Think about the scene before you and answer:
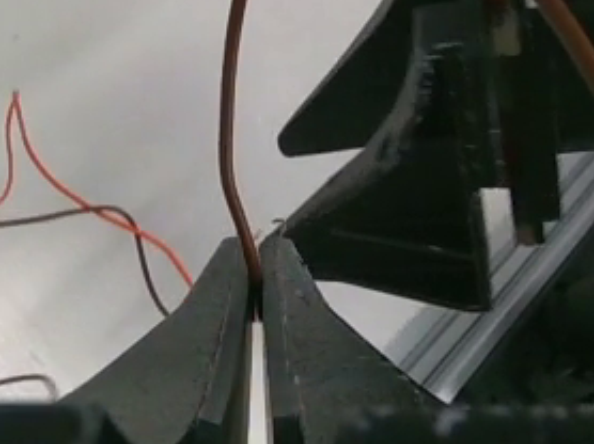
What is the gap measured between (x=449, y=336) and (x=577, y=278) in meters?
0.107

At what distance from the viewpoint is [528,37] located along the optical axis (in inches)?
8.34

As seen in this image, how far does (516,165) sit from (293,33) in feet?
1.013

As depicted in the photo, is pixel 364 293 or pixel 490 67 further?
pixel 364 293

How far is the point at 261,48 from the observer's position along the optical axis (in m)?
0.500

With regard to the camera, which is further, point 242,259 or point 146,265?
point 146,265

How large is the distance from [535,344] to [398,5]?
0.996 feet

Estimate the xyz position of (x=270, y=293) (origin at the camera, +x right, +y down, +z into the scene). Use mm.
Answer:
(-4, 10, 116)

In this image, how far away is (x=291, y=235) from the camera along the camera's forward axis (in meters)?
0.275

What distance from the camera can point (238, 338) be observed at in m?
0.100

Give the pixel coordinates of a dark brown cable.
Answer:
(231, 43)

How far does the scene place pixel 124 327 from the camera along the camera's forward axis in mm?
419

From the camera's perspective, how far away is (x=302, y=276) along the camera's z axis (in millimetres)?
124

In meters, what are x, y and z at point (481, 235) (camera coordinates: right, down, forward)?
(0.056, 0.004, 0.259)

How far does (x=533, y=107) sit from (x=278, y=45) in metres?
0.306

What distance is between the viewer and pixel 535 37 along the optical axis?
0.213 meters

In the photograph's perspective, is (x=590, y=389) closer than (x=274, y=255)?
No

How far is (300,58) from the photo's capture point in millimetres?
510
